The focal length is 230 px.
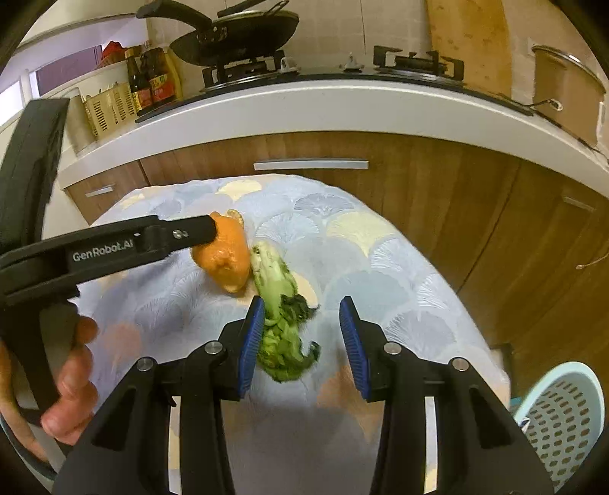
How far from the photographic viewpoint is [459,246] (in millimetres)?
330

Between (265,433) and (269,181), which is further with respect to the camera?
(269,181)

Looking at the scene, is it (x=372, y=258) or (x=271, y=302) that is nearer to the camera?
(x=271, y=302)

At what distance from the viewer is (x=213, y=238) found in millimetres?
145

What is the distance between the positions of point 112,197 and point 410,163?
1.871 feet

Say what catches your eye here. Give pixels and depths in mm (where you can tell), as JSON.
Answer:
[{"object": "light blue perforated basket", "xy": [563, 419]}, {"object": "pot", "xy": [567, 91]}, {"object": "peel", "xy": [225, 255], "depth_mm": 140}, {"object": "black wok", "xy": [243, 30]}, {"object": "green leafy vegetable scrap", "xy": [279, 324], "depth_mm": 124}]

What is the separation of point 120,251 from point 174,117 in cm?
25.8

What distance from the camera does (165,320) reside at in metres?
0.158

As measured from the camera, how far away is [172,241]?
0.112 metres

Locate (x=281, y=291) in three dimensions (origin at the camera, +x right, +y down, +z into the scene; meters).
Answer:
(-0.013, 0.025, 0.136)

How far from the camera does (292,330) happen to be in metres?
0.124

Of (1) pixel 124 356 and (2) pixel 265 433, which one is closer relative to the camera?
(2) pixel 265 433

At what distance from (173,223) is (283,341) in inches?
3.54

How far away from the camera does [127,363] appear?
13.1 cm

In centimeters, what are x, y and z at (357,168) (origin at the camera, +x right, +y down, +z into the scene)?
(6.4, -9.5, 26.4)

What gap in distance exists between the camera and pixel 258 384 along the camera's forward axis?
12.3 centimetres

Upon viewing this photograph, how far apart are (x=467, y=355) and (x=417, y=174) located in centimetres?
22.1

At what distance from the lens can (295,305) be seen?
12.7cm
